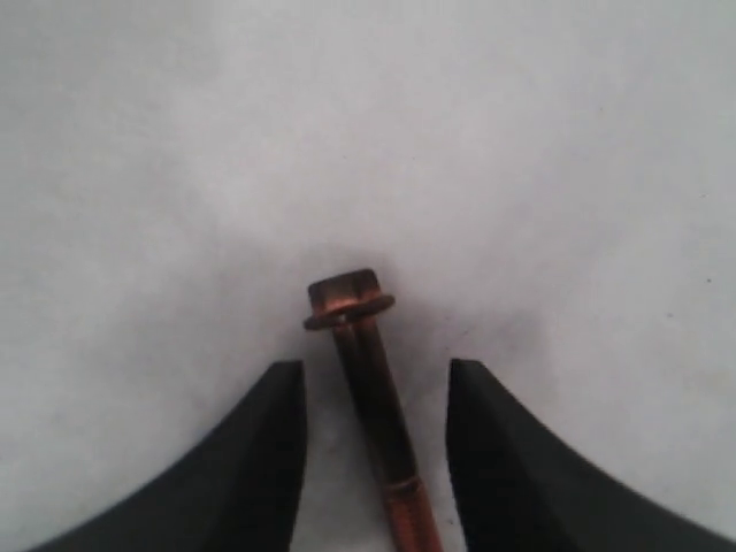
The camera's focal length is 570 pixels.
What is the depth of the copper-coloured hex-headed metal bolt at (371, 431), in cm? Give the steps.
Physical size ≈ 5.1 cm
Opposite edges: (342, 274), (389, 521)
Size in pixels = sqrt((389 - 342)^2 + (521 - 274)^2) = 251 px
Distance = focal length * physical size / size in pixels = 570 * 5.1 / 251 = 11.6 cm
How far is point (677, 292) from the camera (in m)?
0.151
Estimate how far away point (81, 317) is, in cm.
11.3
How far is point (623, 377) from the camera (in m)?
0.143
